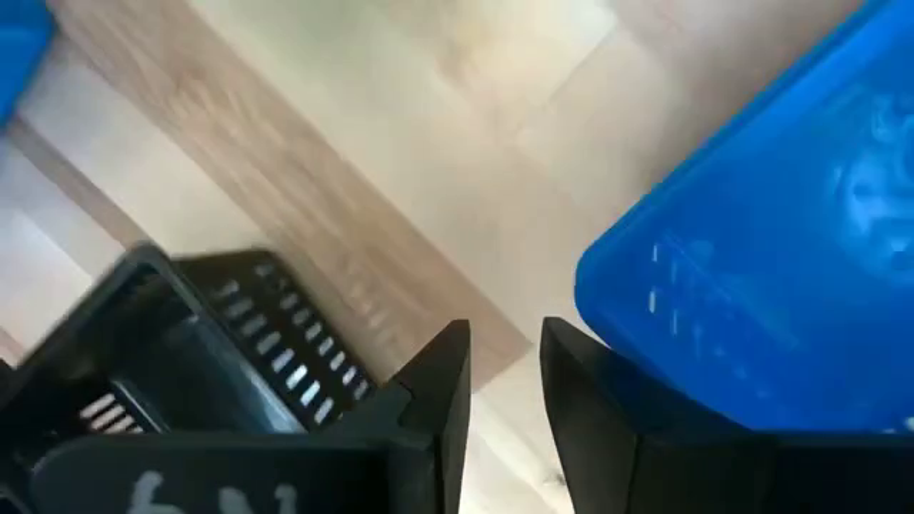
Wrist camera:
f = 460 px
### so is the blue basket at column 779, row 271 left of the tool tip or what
No.

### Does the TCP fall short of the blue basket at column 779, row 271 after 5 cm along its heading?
No.

